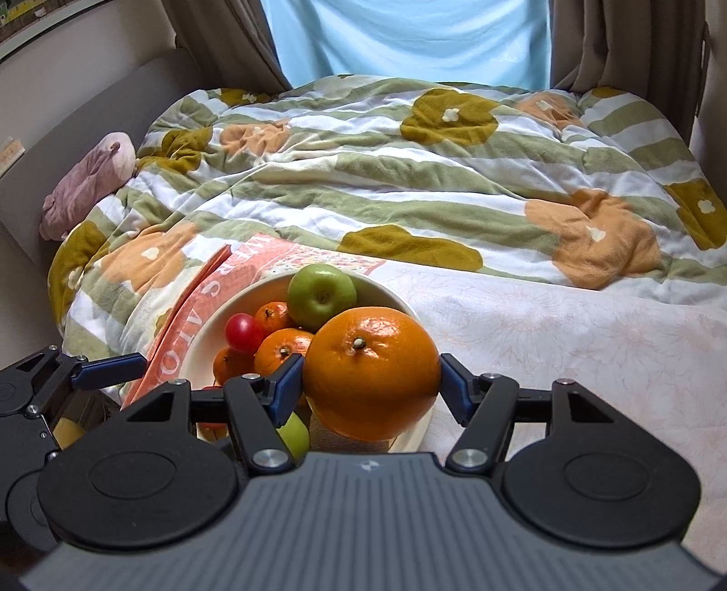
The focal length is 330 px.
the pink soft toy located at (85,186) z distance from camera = 28.3 inches
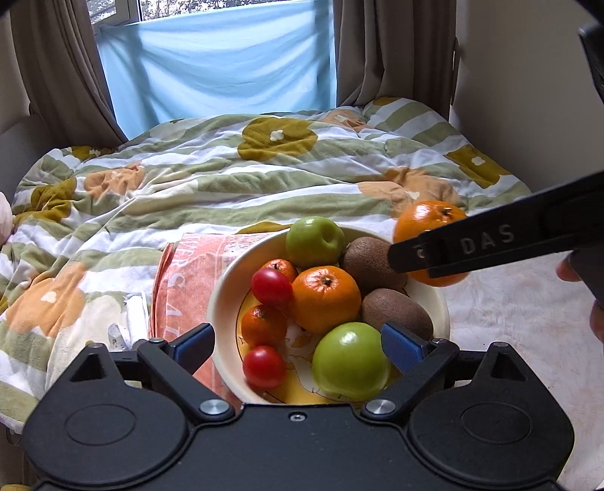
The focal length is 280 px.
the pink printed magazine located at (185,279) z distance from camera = 11.2 inches
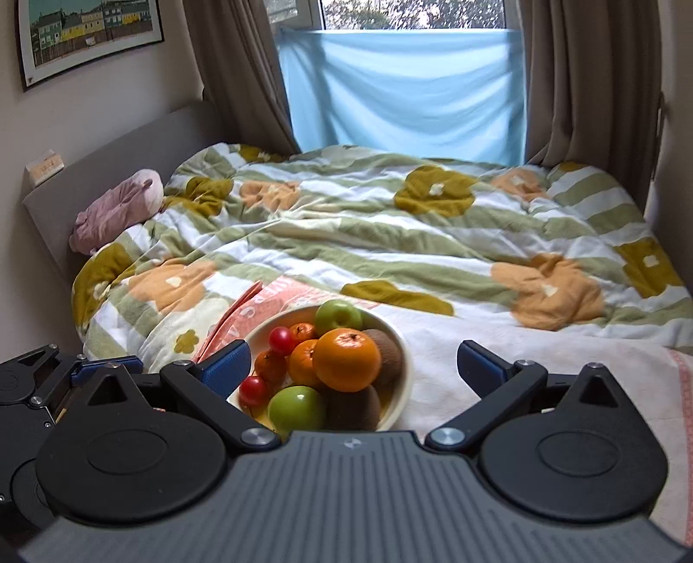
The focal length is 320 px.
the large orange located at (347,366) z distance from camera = 10.5 inches
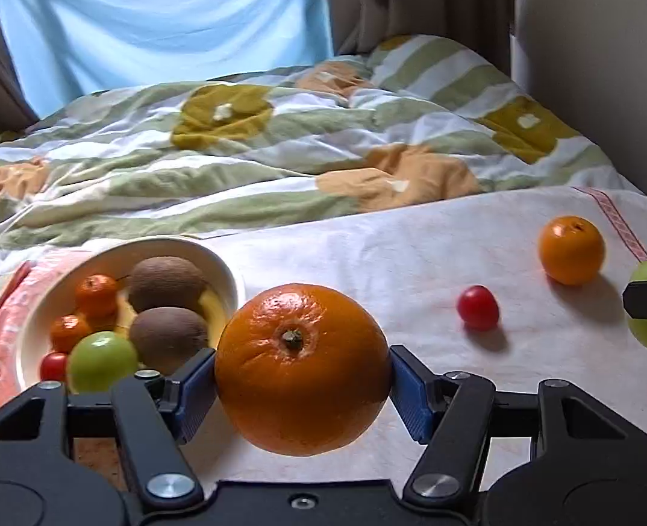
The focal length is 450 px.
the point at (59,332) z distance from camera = 12.2 inches
